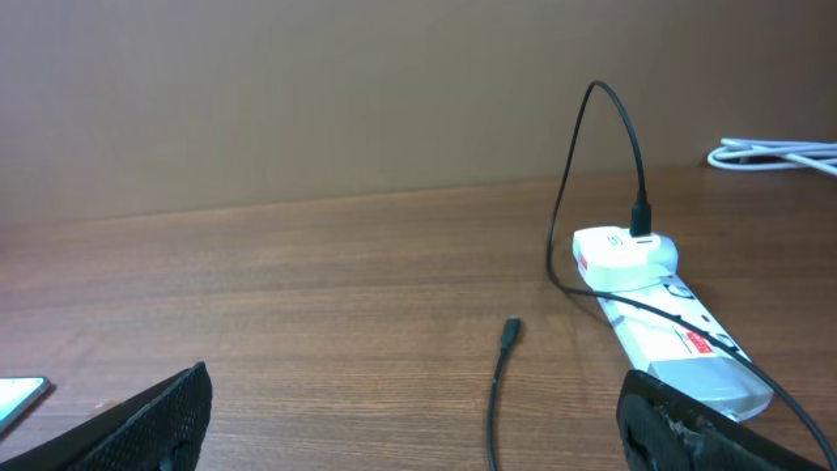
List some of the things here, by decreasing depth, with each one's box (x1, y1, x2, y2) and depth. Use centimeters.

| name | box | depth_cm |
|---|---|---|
| white cable | [708, 137, 837, 177] | 53.5 |
| black usb cable | [487, 318, 522, 471] | 34.3 |
| black usb cable | [545, 81, 837, 471] | 33.1 |
| white power strip | [573, 226, 773, 421] | 32.0 |

